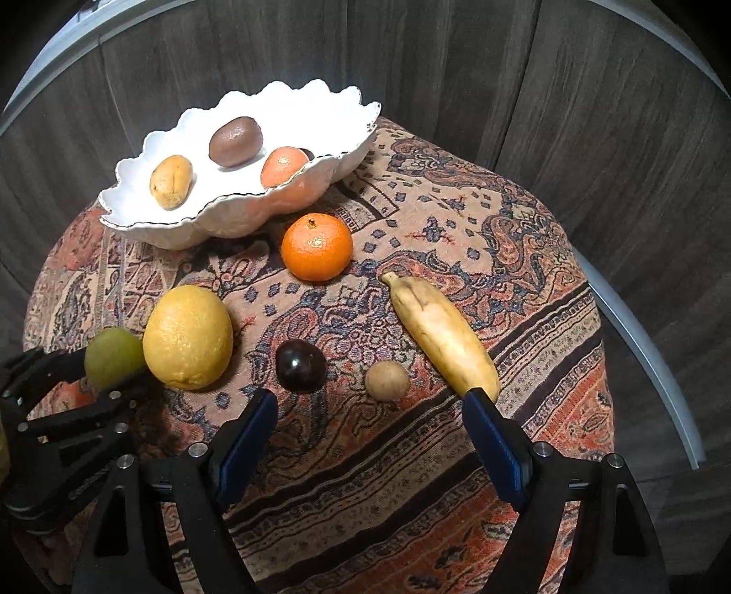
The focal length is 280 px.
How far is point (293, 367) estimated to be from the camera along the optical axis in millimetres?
138

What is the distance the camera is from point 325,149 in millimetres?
256

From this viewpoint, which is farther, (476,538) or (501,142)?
(501,142)

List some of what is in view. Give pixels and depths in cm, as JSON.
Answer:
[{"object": "banana", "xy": [443, 335], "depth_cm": 14.5}]

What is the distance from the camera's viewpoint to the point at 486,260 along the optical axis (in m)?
0.20

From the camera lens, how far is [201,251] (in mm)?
193

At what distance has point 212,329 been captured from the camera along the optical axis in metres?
0.13

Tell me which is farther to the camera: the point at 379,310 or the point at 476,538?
the point at 379,310

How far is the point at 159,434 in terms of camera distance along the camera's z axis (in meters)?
0.13

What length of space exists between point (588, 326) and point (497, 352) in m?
0.10

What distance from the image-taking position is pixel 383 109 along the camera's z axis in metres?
0.42

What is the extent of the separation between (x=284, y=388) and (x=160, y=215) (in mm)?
231

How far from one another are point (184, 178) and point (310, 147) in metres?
0.14

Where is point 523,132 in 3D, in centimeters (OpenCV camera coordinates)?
(18.9, -22.3, 25.5)

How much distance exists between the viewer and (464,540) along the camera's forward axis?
0.11 m

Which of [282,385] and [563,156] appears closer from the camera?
[282,385]

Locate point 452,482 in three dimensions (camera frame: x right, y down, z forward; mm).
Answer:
(43, 89, 125)

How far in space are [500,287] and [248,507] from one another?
21.4 cm
